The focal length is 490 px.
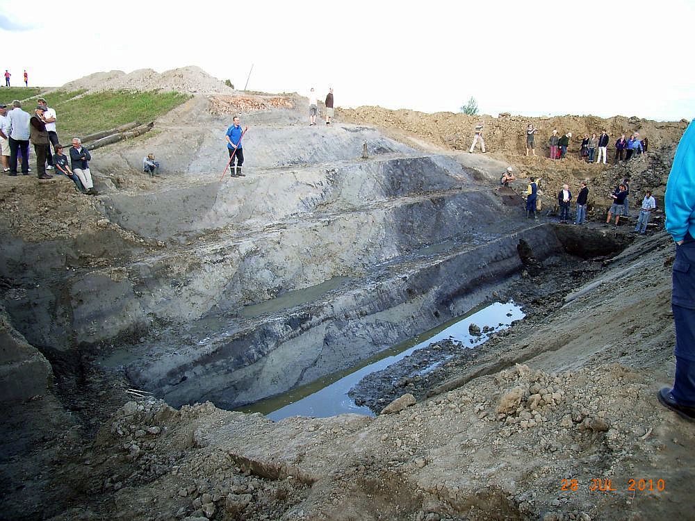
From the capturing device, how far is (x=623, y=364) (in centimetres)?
496

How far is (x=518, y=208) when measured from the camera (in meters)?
18.6

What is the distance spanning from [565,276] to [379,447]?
12611 millimetres

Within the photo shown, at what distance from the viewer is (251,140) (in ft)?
55.3

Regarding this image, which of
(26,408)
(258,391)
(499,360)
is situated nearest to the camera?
(26,408)

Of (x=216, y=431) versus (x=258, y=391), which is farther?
(x=258, y=391)

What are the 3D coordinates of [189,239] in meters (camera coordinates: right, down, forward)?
(-3.91, -0.52, 12.23)

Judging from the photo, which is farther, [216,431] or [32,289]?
[32,289]

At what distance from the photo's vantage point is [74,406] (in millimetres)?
7453

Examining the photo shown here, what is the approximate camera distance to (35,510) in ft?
16.1

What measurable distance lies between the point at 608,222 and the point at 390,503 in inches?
630

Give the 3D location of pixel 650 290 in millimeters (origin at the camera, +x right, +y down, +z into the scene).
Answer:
(5379, 524, 8773)

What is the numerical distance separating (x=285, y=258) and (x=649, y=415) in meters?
9.65

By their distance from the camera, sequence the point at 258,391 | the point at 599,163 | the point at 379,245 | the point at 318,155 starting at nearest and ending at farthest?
the point at 258,391
the point at 379,245
the point at 318,155
the point at 599,163

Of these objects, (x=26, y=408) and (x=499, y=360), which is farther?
(x=499, y=360)

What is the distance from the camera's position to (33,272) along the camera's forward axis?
9758 mm

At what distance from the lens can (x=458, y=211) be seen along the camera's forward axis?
17094 mm

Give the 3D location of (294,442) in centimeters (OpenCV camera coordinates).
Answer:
(-55, 188, 513)

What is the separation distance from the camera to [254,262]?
12.1 m

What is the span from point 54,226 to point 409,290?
827 centimetres

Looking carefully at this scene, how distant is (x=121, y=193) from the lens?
1227cm

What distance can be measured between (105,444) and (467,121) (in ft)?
75.2

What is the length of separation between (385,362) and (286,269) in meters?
3.43
